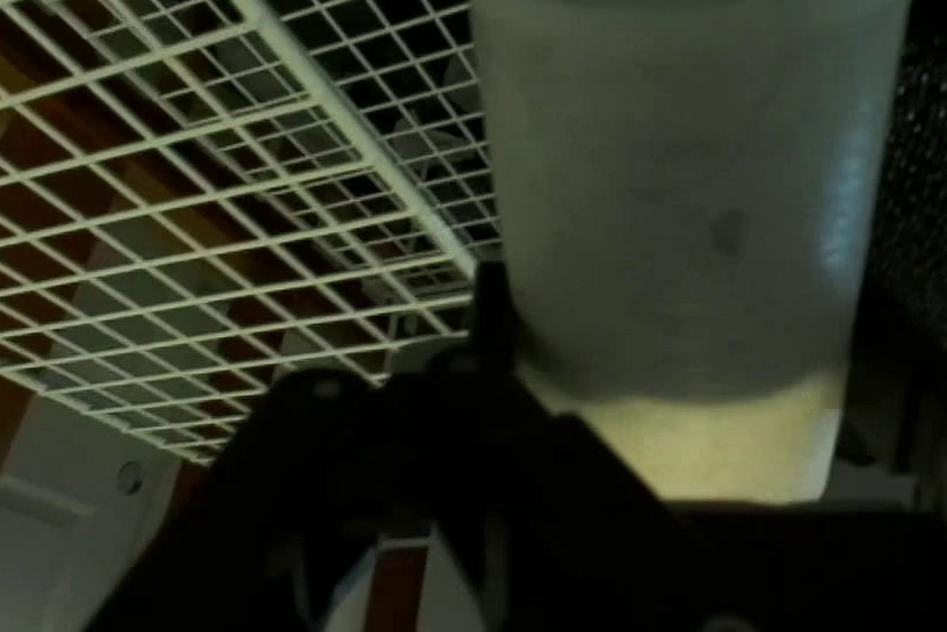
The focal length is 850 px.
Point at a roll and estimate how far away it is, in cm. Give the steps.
Location: (667, 206)
Opposite edges: (491, 148), (870, 211)
Size in the image = sqrt((870 - 491)**2 + (211 - 148)**2) = 384 px
Physical size ~ 5.6 cm
Distance from the camera = focal length * physical size / size in the image = 850 * 5.6 / 384 = 12.4 cm
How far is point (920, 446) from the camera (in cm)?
12.5
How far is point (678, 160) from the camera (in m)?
0.110
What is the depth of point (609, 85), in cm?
10.5
